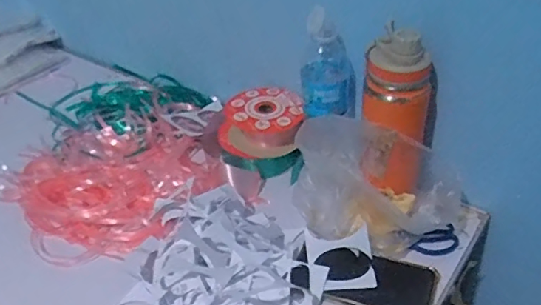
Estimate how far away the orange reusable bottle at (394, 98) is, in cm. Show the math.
Edges: (404, 29), (392, 194)
Physical span ~ 19.2 cm
Apparent span = sqrt((404 - 392)**2 + (194 - 29)**2) = 165 px
Focal length ~ 500 px
Distance = focal length * physical span / apparent span = 500 * 19.2 / 165 = 58.2 cm
